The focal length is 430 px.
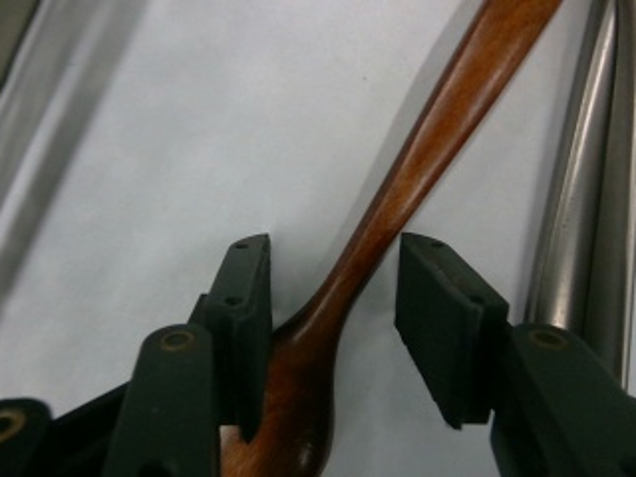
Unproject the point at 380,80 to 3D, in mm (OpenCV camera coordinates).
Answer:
(16, -40, 111)

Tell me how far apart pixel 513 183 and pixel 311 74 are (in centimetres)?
6.0

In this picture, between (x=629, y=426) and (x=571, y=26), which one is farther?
(x=571, y=26)

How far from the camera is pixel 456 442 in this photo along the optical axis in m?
0.117

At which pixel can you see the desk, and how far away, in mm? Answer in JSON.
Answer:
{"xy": [128, 199], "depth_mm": 111}

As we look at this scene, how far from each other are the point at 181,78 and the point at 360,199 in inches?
2.19

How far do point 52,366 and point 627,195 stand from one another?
0.498 feet

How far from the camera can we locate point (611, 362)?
0.106m

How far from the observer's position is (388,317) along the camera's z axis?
11.5cm

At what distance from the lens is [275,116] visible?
0.110 m

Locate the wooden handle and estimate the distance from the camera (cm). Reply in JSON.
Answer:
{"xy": [436, 150], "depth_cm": 10.8}

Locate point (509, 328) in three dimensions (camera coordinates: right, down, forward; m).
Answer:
(0.031, 0.015, 0.071)

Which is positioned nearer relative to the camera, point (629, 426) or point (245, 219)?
point (629, 426)

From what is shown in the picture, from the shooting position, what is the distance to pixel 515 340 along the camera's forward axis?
67 millimetres

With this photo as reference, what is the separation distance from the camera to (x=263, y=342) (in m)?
0.080

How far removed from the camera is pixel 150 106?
0.359 ft

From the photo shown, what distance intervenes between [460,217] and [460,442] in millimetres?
60

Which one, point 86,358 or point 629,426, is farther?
point 86,358

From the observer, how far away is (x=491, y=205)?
0.114 metres
